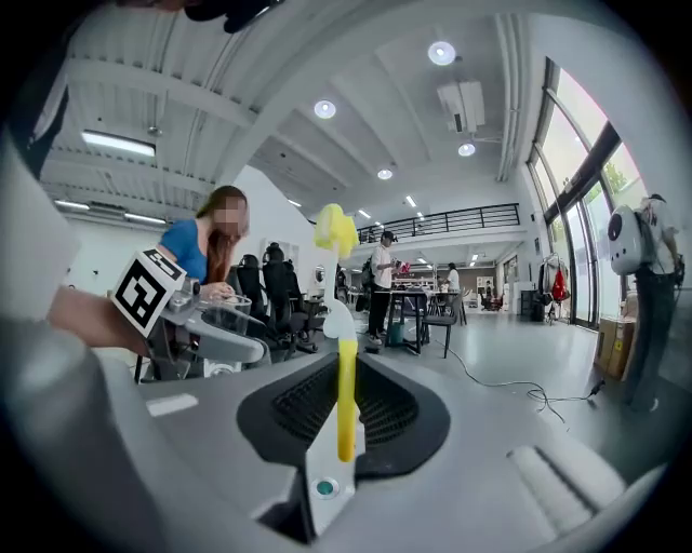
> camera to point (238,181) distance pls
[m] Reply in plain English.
The camera is 2.88 m from point (238,181).
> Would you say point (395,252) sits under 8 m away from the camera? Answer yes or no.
Yes
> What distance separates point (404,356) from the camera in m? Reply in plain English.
Looks like 1.66 m.
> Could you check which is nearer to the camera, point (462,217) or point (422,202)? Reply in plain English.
Point (462,217), it seems.
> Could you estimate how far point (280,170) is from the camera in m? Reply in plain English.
That's 6.15 m.
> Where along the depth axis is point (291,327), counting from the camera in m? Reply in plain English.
It's 1.35 m away.
